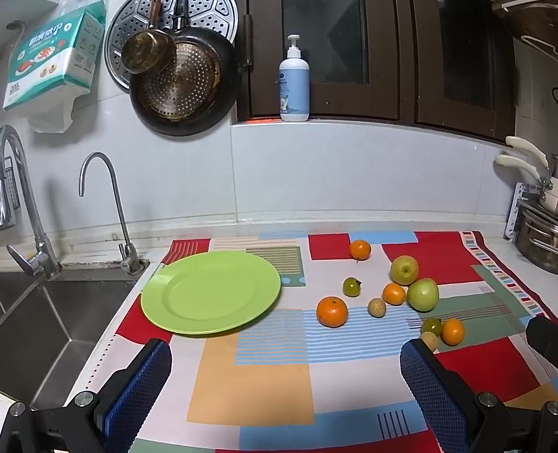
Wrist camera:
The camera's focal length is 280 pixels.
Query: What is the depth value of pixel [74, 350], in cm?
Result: 53.6 cm.
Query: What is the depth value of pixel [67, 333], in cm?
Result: 55.6 cm.
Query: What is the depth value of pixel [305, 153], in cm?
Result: 55.4 cm.
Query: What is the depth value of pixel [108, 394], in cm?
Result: 6.2 cm.
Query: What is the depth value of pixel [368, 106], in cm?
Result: 57.7 cm.
